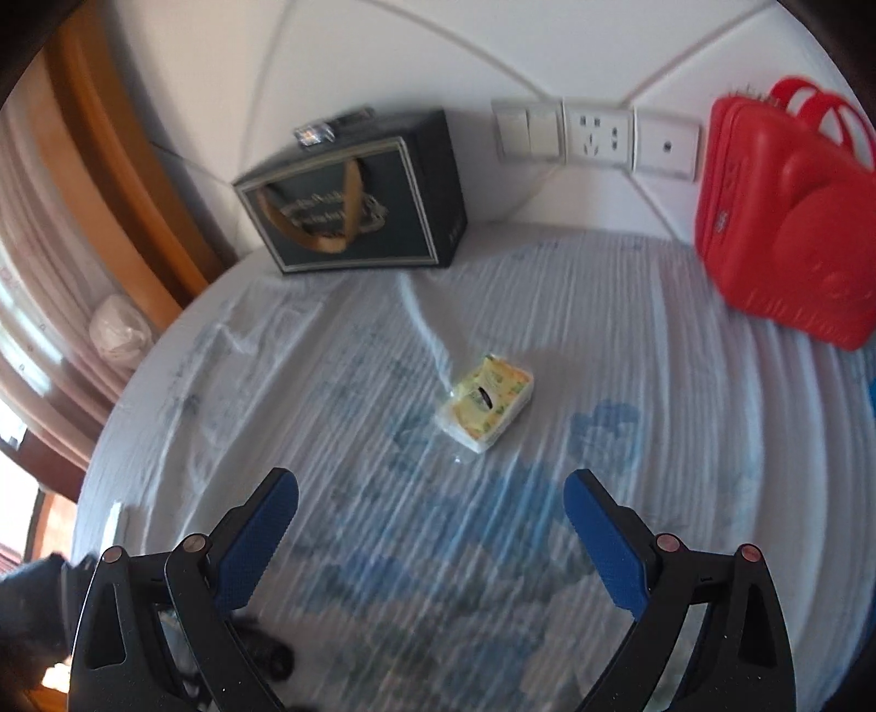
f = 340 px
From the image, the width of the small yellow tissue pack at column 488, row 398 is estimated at 2 in.
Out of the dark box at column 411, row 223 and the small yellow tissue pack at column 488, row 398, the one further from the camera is the dark box.
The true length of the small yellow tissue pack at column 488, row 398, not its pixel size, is 3 in.
